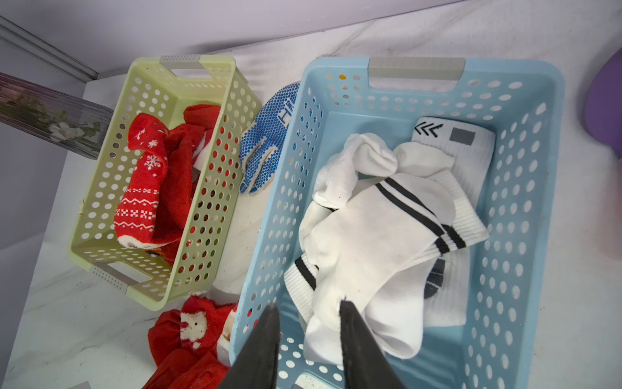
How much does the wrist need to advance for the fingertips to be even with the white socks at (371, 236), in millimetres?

96 mm

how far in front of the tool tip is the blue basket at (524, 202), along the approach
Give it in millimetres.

84 mm

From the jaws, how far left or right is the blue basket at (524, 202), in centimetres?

Right by 16.6 cm

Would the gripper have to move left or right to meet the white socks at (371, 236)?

Right

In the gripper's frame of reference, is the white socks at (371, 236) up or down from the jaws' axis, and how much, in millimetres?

Down by 34 mm

